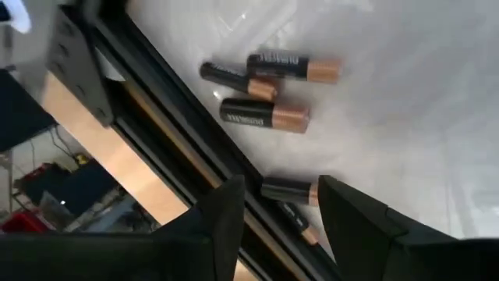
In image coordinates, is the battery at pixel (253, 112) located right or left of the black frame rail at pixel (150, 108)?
Right
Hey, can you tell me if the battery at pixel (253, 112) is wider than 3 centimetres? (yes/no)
No
